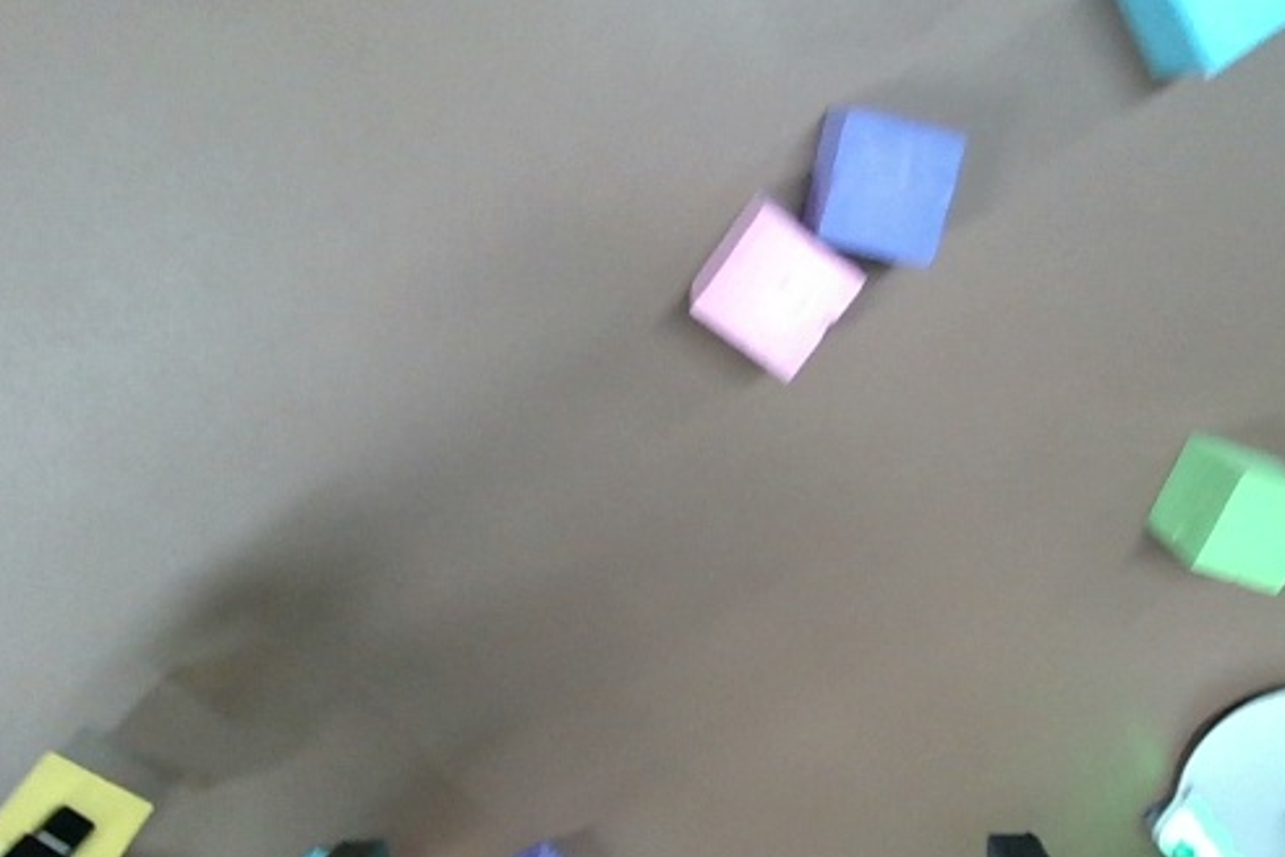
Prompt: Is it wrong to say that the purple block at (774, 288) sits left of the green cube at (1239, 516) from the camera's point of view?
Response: no

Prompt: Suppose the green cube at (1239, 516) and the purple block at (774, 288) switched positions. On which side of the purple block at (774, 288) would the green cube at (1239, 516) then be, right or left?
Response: left

